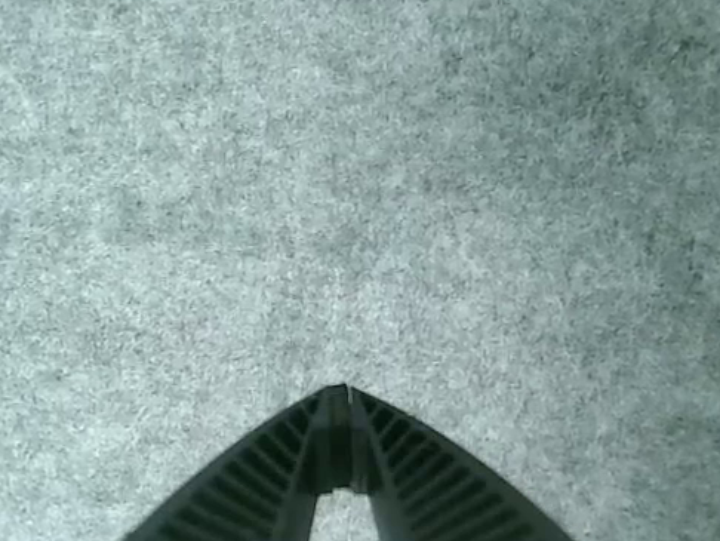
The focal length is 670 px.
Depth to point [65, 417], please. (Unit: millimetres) 238 millimetres
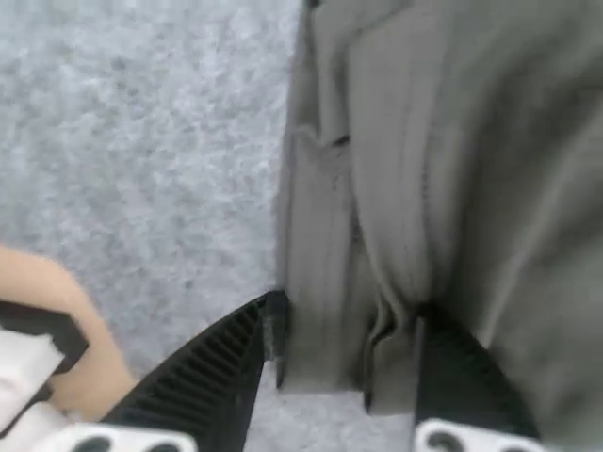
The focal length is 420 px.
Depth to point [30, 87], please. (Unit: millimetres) 99 millimetres
